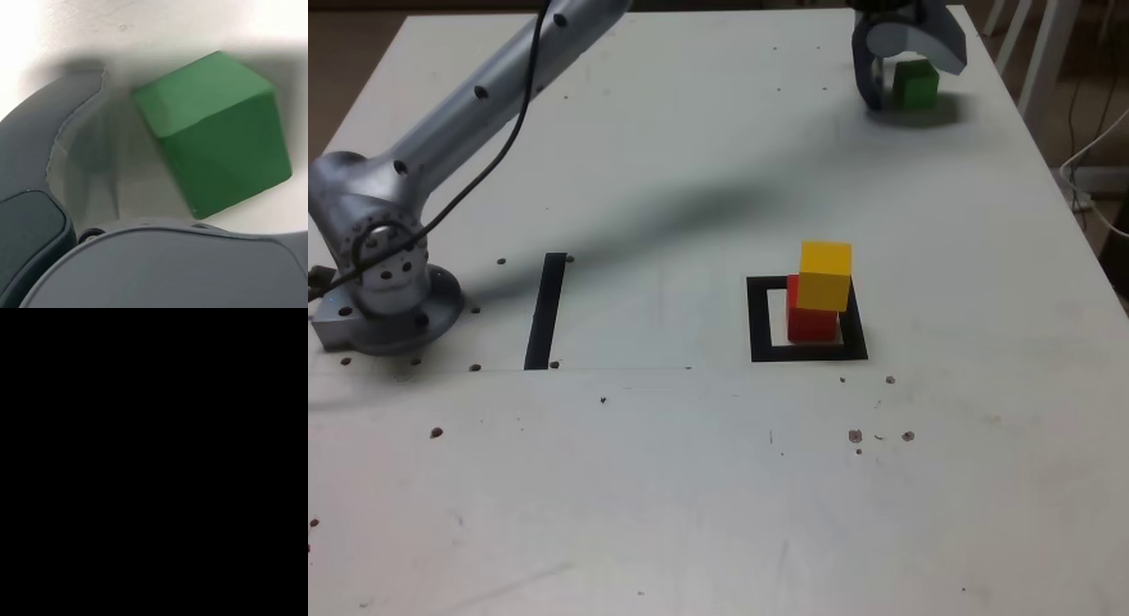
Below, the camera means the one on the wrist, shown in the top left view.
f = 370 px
| the green cube near 217,130 width, estimated | 0.039 m |
| the green cube near 217,130 range from camera | 0.115 m |
